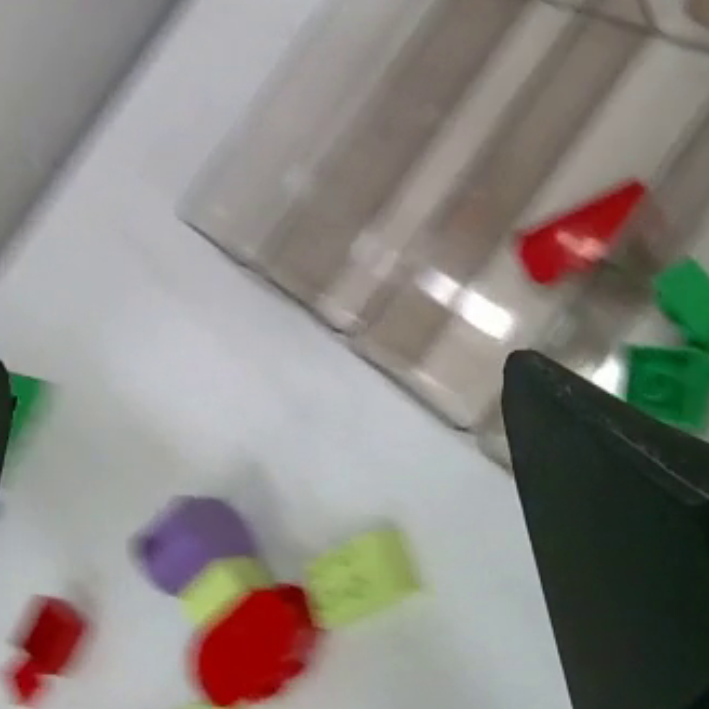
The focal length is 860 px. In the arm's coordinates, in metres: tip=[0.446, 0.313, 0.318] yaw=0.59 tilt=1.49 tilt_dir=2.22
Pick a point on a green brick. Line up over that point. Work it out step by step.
Green brick: pixel (355, 580)
Where the gripper would land: (670, 628)
Offset right in the image ≈ -0.130 m
Offset up in the image ≈ 0.034 m
Image right, in the arm's axes = (cos(yaw), sin(yaw)) = (cos(0.59), sin(0.59)) = (0.831, 0.556)
Image up, in the arm's axes = (-sin(yaw), cos(yaw)) = (-0.556, 0.831)
Move = offset right * image right + offset up * image up = -0.130 * (0.831, 0.556) + 0.034 * (-0.556, 0.831) = (-0.127, -0.044) m
Target = tip + move = (0.446, 0.313) + (-0.127, -0.044) = (0.319, 0.269) m
Length of the move = sqrt((-0.127)^2 + (-0.044)^2) = 0.134 m
Lined up to begin with (within 0.02 m)? 0.134 >= 0.02, so no
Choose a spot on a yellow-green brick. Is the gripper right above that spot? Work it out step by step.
Yellow-green brick: pixel (210, 595)
Where the gripper would land: (670, 628)
Offset right in the image ≈ -0.198 m
Offset up in the image ≈ 0.031 m
Image right, in the arm's axes = (cos(yaw), sin(yaw)) = (cos(0.59), sin(0.59)) = (0.831, 0.556)
Image up, in the arm's axes = (-sin(yaw), cos(yaw)) = (-0.556, 0.831)
Move = offset right * image right + offset up * image up = -0.198 * (0.831, 0.556) + 0.031 * (-0.556, 0.831) = (-0.182, -0.084) m
Target = tip + move = (0.446, 0.313) + (-0.182, -0.084) = (0.264, 0.229) m
Length of the move = sqrt((-0.182)^2 + (-0.084)^2) = 0.200 m
Lined up (within 0.02 m)? 0.200 >= 0.02, so no
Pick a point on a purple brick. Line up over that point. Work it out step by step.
Purple brick: pixel (197, 530)
Where the gripper would land: (670, 628)
Offset right in the image ≈ -0.198 m
Offset up in the image ≈ 0.060 m
Image right, in the arm's axes = (cos(yaw), sin(yaw)) = (cos(0.59), sin(0.59)) = (0.831, 0.556)
Image up, in the arm's axes = (-sin(yaw), cos(yaw)) = (-0.556, 0.831)
Move = offset right * image right + offset up * image up = -0.198 * (0.831, 0.556) + 0.060 * (-0.556, 0.831) = (-0.198, -0.060) m
Target = tip + move = (0.446, 0.313) + (-0.198, -0.060) = (0.248, 0.253) m
Length of the move = sqrt((-0.198)^2 + (-0.060)^2) = 0.207 m
Lined up to begin with (within 0.02 m)? 0.207 >= 0.02, so no
